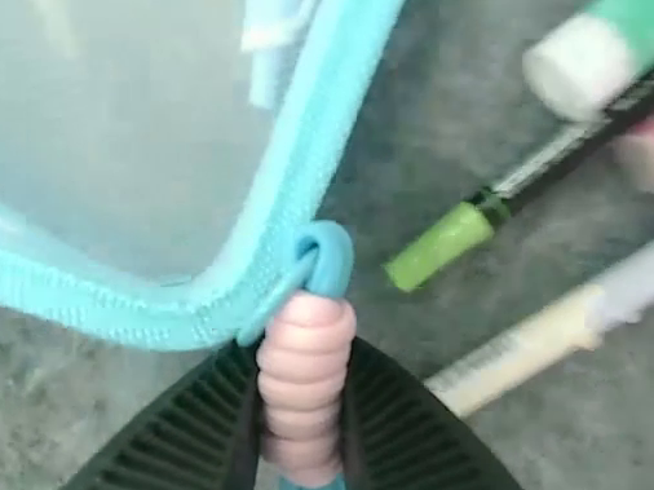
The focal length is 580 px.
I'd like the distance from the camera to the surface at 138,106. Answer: Approximately 13.8 cm.
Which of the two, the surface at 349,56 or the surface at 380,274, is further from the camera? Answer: The surface at 380,274.
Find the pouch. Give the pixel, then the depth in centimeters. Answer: 89,129, 14.0 cm
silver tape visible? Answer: No.
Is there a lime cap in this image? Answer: Yes.
